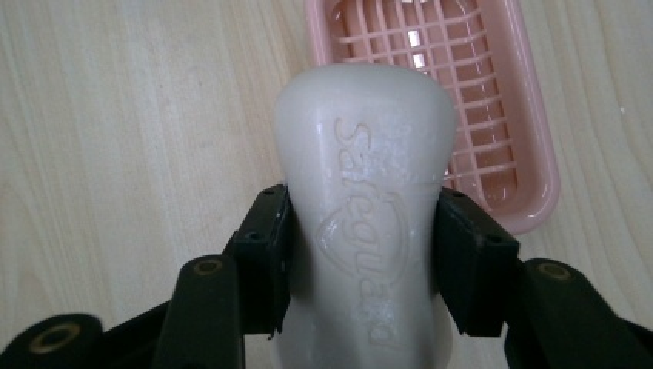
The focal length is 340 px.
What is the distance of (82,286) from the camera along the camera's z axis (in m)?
0.158

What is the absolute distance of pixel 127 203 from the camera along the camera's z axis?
0.526ft

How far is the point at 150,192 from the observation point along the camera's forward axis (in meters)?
0.160

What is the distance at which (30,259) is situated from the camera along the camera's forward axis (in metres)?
0.158

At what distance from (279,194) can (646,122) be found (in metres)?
0.187

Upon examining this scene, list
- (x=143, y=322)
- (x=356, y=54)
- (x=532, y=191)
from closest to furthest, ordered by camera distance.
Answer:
(x=143, y=322)
(x=532, y=191)
(x=356, y=54)

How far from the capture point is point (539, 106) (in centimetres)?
13.0

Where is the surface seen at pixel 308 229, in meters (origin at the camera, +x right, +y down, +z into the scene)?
(-0.004, 0.010, 0.072)

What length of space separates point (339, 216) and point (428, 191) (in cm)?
2.0

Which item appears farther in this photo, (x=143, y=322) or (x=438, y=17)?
(x=438, y=17)

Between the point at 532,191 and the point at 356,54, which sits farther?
the point at 356,54

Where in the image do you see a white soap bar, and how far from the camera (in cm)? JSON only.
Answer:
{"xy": [362, 208], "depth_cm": 6.8}

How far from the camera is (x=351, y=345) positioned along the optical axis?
0.223 ft

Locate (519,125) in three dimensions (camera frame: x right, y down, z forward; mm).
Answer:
(78, -24, 135)

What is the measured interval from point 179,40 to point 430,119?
14.5 centimetres

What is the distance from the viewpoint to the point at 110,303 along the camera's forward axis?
157mm

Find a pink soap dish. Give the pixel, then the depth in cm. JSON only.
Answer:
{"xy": [532, 145], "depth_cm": 13.1}

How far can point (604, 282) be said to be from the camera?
6.22 inches

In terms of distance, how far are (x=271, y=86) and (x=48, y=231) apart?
128 mm
